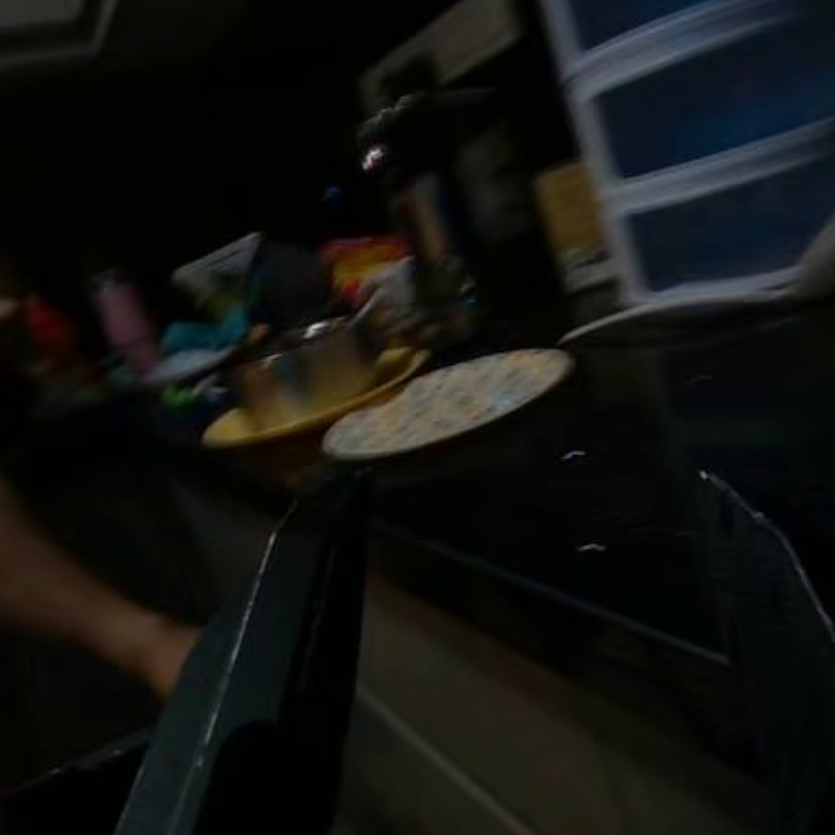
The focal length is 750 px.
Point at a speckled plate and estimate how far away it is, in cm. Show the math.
Position in the image: (448, 407)
Endpoints: (324, 452), (569, 356)
Apparent span = sqrt((569 - 324)**2 + (452 - 356)**2) = 263 px
Real span ~ 18.6 cm
Distance = focal length * real span / apparent span = 750 * 18.6 / 263 = 53.0 cm
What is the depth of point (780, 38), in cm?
52.4
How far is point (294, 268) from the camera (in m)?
1.068
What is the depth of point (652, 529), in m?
0.267
